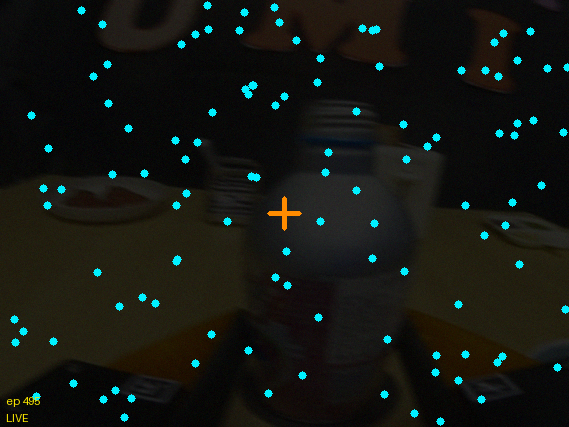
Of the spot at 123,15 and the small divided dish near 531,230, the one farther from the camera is the spot at 123,15.
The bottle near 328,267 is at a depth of 104 mm.
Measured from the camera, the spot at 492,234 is 570 mm away.
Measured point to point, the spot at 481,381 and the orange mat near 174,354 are 102 mm apart.
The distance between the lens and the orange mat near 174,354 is 111 mm.
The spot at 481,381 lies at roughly 75 mm from the camera.
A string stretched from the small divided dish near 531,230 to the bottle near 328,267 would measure 637 mm.
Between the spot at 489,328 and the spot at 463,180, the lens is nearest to the spot at 489,328.
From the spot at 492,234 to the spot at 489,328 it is 372 mm.
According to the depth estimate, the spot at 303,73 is 771 mm from the camera.
